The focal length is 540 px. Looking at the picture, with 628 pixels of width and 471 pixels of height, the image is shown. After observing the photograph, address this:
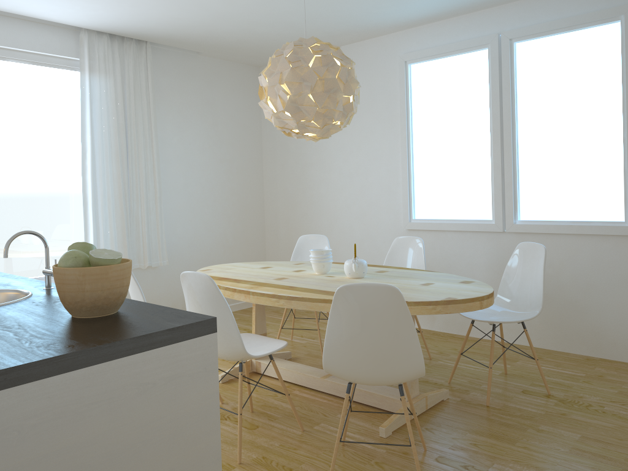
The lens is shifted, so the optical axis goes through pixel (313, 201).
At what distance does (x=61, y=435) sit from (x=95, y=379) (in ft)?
0.40

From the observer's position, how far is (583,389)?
3.34m

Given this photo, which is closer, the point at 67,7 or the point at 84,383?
the point at 84,383

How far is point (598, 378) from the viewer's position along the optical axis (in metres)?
3.51

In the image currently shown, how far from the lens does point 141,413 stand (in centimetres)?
125

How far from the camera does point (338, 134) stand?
5470mm

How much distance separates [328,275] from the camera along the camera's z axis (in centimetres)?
351

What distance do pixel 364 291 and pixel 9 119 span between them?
11.6 ft

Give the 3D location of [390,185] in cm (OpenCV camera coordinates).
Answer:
(71, -15, 507)

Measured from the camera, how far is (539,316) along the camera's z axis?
165 inches

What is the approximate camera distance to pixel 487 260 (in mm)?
4466

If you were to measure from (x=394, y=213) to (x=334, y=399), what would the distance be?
2.16 metres

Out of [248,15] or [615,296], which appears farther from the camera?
[248,15]

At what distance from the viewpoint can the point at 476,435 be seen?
2.77m

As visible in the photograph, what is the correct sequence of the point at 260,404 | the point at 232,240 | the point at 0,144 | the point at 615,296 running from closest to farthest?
the point at 260,404 → the point at 615,296 → the point at 0,144 → the point at 232,240

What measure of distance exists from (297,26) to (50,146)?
2.32 meters

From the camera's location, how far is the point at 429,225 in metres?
4.76

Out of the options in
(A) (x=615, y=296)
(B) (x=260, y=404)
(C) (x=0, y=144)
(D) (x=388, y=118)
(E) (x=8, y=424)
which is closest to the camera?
(E) (x=8, y=424)

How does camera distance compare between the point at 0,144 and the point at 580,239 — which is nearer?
the point at 580,239

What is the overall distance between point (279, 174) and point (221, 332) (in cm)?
355

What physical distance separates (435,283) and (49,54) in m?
3.60

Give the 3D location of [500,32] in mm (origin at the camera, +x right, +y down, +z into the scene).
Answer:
(1489, -1343, 4328)

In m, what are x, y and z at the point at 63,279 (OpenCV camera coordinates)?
(-0.65, 0.20, 1.42)
